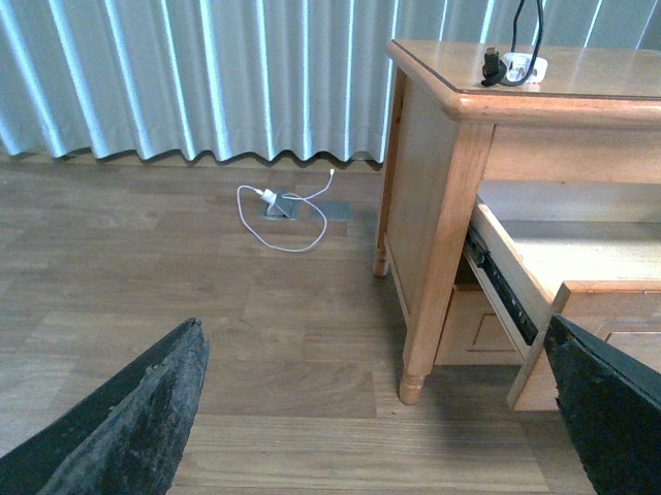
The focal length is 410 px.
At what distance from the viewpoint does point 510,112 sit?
0.389 m

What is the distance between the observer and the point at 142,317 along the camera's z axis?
0.856m

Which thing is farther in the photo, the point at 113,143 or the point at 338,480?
the point at 113,143

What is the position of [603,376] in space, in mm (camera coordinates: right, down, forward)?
(53, 24, 79)

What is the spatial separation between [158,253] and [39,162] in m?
0.846

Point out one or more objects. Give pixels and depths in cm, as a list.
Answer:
- drawer (516,284): 38.7 cm
- floor socket (279,205): 126.8 cm
- charger (525,68): 41.9 cm

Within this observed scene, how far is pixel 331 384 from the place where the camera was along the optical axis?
72.9cm

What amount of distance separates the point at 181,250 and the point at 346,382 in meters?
0.578

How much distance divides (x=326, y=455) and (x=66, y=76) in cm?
141.8

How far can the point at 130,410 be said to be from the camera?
71 millimetres

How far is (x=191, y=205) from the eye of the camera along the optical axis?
1.265m

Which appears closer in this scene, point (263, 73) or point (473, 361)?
point (473, 361)

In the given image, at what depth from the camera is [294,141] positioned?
1.516 meters

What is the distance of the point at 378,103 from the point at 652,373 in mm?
1450

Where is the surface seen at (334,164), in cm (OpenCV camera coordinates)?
(1.6, -34.3, 159.3)

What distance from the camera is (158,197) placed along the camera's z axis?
4.273 feet

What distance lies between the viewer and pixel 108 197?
1.288 metres

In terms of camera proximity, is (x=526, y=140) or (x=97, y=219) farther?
(x=97, y=219)
